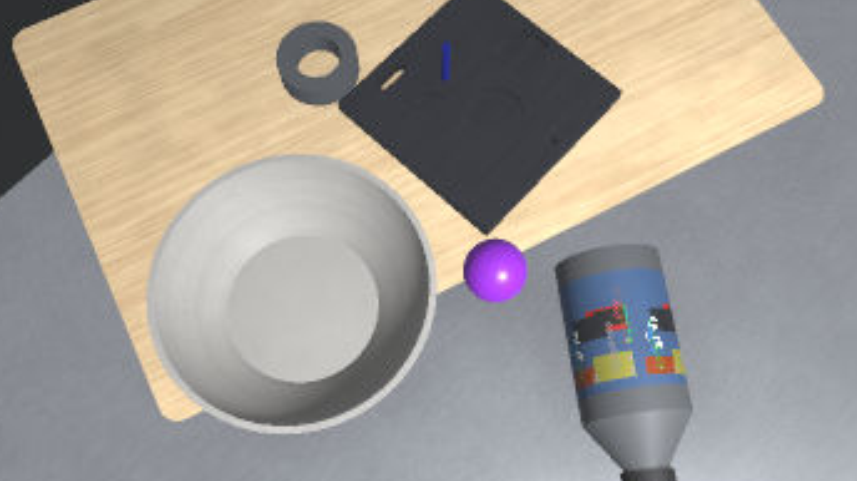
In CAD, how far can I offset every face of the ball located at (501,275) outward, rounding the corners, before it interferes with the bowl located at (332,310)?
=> About 2.8 centimetres
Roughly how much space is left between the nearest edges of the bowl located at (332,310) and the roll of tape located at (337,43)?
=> About 6.9 centimetres
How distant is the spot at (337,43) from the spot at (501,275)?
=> About 20.3 centimetres
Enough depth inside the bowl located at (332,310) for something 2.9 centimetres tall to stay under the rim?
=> Yep
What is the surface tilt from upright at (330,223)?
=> About 44 deg
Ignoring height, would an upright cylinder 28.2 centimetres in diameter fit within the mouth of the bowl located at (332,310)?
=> Nope
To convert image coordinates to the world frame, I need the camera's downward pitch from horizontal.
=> About 71 deg
